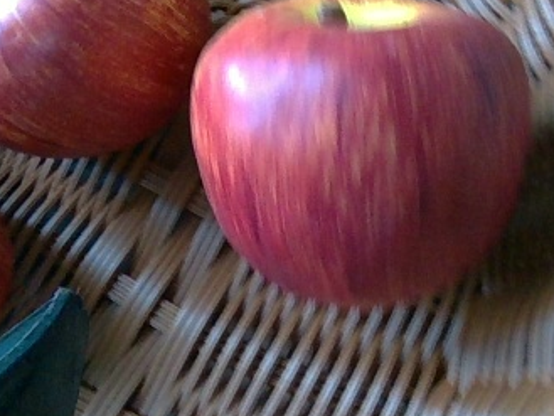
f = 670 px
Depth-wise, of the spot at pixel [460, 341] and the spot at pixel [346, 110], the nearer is the spot at pixel [346, 110].
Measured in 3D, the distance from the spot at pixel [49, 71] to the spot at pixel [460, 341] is 4.8 inches.
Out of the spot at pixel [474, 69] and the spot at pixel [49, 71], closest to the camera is the spot at pixel [474, 69].
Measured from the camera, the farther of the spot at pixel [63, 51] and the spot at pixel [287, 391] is the spot at pixel [287, 391].
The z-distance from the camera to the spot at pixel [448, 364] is 6.8 inches.
